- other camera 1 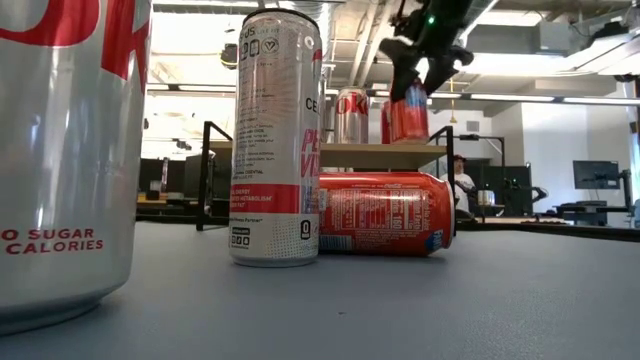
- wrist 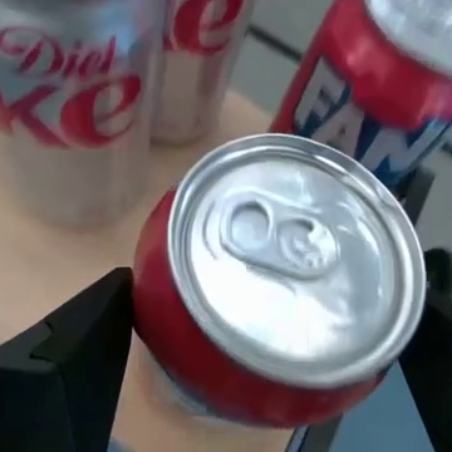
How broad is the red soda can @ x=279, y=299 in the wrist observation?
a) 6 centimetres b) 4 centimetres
a
